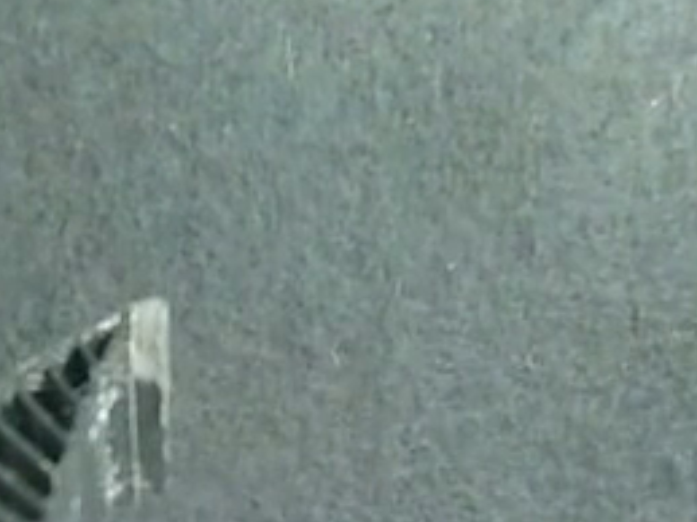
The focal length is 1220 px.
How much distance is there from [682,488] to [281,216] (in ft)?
0.22

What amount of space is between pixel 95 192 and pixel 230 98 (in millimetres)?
22

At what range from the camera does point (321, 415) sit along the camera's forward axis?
0.16m

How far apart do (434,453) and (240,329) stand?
0.099 ft

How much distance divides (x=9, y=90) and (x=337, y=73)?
0.146 feet

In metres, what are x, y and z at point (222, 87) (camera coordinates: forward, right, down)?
(0.163, -0.017, -0.023)

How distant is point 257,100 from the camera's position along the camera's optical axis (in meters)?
0.16

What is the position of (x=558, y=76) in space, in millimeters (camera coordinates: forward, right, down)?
(176, 30, -26)

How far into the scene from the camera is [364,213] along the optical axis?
0.17 metres

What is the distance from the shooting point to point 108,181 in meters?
0.16

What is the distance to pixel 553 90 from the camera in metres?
0.18

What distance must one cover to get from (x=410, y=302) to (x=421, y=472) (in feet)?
0.07

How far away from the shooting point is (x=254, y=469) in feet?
0.51

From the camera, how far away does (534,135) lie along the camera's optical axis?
0.17 meters

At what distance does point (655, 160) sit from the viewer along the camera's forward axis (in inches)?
7.03

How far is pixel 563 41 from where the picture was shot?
177mm

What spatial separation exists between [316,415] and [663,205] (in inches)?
2.32

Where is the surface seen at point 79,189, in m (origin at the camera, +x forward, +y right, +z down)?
(0.156, -0.035, -0.009)
